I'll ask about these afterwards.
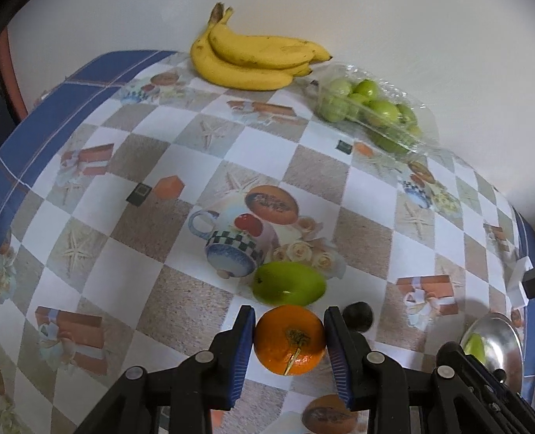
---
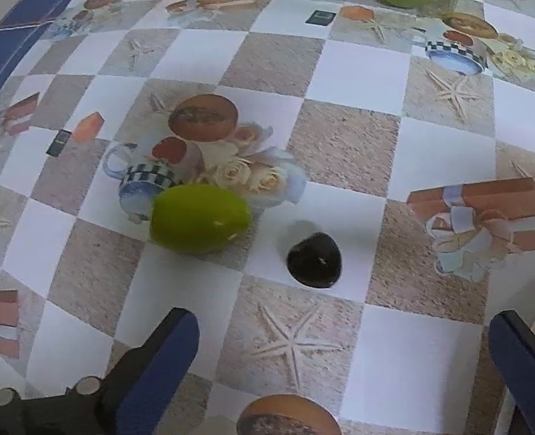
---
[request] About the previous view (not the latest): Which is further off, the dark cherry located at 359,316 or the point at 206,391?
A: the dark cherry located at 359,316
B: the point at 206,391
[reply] A
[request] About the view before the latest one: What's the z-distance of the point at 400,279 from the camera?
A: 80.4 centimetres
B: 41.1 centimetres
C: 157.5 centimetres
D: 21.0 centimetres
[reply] D
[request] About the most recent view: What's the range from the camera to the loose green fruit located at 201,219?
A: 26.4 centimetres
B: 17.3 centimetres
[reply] B
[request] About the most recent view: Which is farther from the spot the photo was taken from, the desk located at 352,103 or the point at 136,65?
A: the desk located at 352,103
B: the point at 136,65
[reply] B
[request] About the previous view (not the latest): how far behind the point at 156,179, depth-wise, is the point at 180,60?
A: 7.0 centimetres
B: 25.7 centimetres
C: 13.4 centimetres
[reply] C
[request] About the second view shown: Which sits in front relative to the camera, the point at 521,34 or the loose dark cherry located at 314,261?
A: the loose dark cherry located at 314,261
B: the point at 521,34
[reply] A
